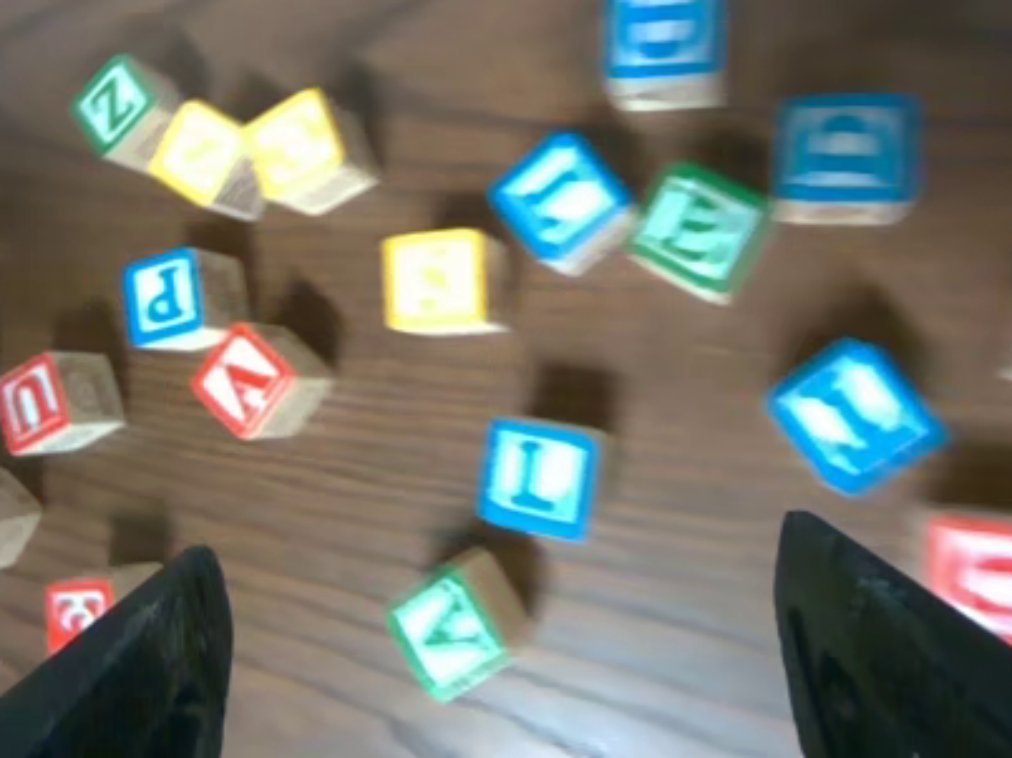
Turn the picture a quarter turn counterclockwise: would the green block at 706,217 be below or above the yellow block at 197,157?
above
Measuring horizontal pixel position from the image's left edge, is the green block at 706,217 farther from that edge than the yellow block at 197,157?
yes
